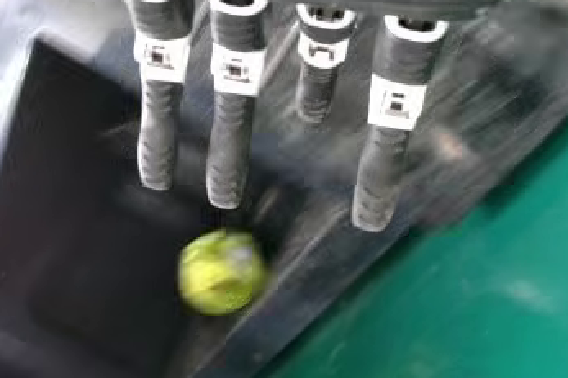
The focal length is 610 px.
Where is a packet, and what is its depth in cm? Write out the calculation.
Position in the image: (223, 270)
Opposite edges: (205, 235), (235, 313)
Apparent size = √((235 - 205)² + (313 - 235)²) = 84 px
Physical size ≈ 5.8 cm
Distance from the camera = focal length × physical size / apparent size = 610 × 5.8 / 84 = 42.1 cm
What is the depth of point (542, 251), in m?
0.222
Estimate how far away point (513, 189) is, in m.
0.258
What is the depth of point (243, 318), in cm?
39.4
